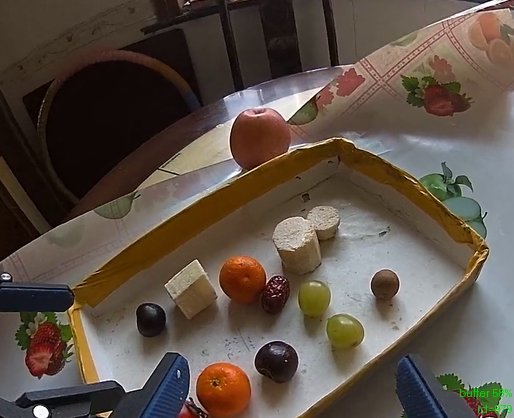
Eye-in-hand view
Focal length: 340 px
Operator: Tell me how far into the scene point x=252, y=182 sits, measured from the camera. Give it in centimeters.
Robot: 30.6
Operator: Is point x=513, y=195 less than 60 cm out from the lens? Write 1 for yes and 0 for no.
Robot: 1
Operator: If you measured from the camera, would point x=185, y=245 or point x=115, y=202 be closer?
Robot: point x=185, y=245
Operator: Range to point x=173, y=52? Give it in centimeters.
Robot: 118.1
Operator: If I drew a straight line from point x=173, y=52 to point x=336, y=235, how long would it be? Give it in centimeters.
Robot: 116.2
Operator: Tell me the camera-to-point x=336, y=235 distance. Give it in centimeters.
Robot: 29.0
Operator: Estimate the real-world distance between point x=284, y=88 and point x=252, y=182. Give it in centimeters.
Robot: 40.7
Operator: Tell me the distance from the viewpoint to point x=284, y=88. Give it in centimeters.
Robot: 64.6
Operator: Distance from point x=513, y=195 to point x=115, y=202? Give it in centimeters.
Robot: 40.4
